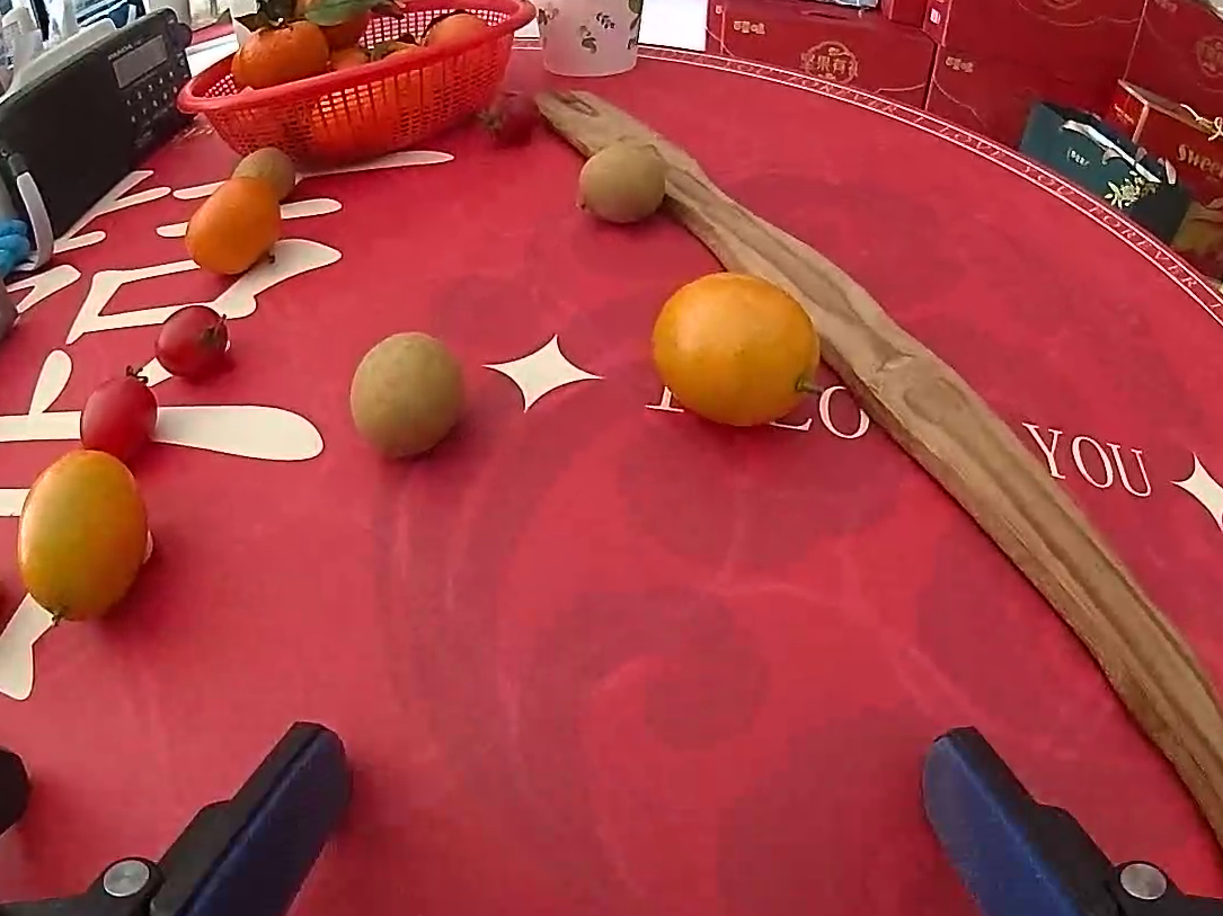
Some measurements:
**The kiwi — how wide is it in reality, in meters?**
0.027m

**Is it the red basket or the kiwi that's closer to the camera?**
The kiwi

